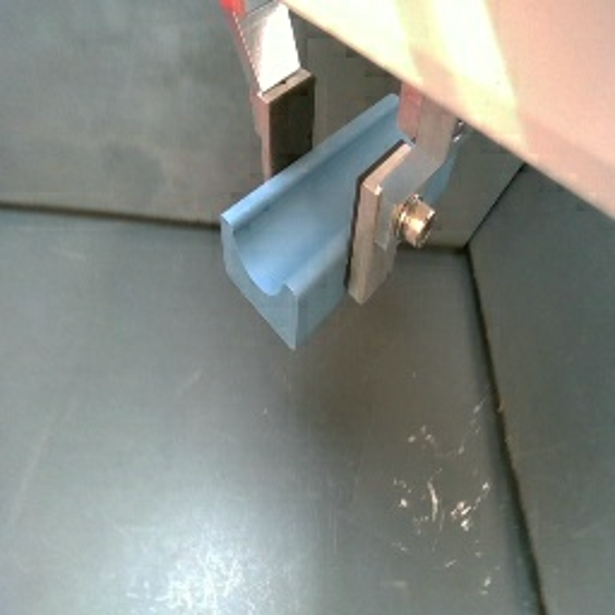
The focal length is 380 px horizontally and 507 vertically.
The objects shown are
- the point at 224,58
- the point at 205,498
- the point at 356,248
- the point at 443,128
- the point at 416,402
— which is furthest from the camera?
the point at 224,58

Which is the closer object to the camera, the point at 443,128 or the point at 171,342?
the point at 443,128

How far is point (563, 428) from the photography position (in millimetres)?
180

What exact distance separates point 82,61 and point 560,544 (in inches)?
13.65

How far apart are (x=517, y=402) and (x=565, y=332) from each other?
0.120ft

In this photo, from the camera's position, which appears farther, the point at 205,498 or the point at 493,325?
the point at 493,325

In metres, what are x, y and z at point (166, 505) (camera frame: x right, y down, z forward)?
(-0.066, 0.073, 0.186)

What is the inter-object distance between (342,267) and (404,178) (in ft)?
0.11

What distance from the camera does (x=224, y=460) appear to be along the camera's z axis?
0.648 feet

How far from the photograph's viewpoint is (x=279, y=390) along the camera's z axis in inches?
8.54

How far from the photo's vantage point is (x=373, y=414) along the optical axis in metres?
0.21

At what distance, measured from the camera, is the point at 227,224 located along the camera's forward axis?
132 millimetres

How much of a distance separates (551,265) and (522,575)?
0.13 meters

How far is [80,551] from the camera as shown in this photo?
176 mm

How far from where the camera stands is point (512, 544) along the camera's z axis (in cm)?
18.2

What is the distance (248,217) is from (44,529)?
15.5 centimetres

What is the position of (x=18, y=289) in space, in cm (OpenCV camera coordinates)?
(-18.6, -1.0, 24.5)

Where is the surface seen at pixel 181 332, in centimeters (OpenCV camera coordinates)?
(-7.4, 1.0, 23.4)

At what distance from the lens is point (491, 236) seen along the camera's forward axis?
0.819 feet

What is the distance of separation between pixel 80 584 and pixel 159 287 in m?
0.13

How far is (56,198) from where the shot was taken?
0.890 ft

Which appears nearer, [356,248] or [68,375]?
[356,248]

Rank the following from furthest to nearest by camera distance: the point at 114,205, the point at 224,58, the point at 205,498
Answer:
the point at 114,205 → the point at 224,58 → the point at 205,498
